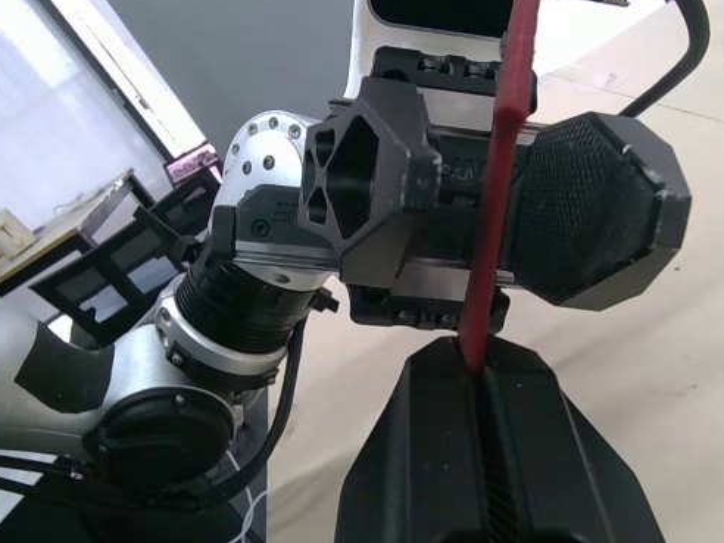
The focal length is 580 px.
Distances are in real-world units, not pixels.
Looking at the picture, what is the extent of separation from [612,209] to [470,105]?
0.185 feet

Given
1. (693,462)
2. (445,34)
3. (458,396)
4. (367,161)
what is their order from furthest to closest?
1. (693,462)
2. (445,34)
3. (367,161)
4. (458,396)

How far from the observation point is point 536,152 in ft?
0.375

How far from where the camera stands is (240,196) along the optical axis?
23.4cm

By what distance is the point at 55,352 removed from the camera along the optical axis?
0.913ft

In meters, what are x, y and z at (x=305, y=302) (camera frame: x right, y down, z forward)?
(-0.026, 0.014, 0.276)

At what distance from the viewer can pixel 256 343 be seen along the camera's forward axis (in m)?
0.275

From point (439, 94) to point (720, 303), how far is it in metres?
0.224

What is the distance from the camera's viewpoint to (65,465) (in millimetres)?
293

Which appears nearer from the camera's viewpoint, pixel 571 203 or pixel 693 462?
pixel 571 203

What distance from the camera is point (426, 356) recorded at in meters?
0.081

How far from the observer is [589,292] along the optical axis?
8.3cm

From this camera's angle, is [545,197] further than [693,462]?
No

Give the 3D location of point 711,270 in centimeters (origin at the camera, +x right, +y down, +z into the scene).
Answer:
(18.6, -0.1, 29.3)

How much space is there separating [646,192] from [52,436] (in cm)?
27.8

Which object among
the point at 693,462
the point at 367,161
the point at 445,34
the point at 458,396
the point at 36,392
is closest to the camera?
the point at 458,396

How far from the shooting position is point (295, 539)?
0.310 meters

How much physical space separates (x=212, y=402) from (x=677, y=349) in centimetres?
22.4

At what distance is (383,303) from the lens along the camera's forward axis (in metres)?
0.140

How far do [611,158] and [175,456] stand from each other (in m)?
0.257

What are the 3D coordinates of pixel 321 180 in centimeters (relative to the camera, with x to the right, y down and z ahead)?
(-0.7, -1.7, 10.8)

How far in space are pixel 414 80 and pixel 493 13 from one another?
25 millimetres

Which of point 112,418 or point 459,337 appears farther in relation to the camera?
point 112,418
